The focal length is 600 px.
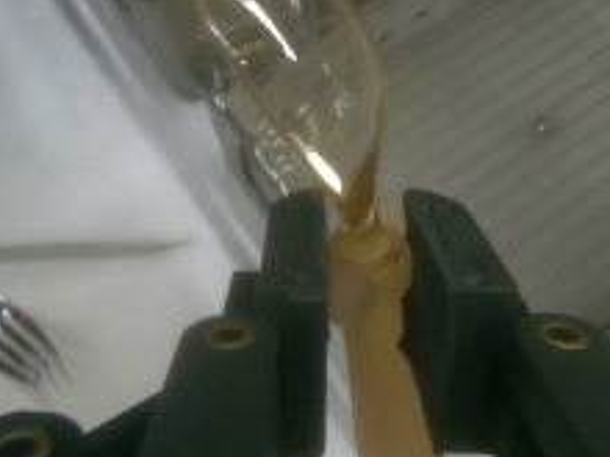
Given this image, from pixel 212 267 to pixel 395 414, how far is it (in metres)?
0.175

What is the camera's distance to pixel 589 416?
0.055 meters

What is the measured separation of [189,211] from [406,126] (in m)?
0.106

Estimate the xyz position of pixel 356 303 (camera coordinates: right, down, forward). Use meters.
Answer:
(0.008, 0.011, 0.090)

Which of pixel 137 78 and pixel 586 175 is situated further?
pixel 137 78

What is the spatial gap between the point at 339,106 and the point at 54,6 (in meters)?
0.272

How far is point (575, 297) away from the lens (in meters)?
0.249

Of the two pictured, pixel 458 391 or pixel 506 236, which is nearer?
pixel 458 391

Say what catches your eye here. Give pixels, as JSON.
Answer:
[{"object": "amber spoon", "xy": [298, 73]}]

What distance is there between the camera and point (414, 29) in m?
0.287

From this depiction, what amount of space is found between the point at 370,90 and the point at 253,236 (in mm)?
178

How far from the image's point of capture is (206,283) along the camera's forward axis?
0.841 ft

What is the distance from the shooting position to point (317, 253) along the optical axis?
0.083 metres

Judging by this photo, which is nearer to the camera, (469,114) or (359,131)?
(359,131)

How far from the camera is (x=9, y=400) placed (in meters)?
0.244

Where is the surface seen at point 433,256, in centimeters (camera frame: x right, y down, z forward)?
(1.7, 0.4, 8.0)

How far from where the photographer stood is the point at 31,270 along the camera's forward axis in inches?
10.27

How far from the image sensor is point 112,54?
29.6 centimetres
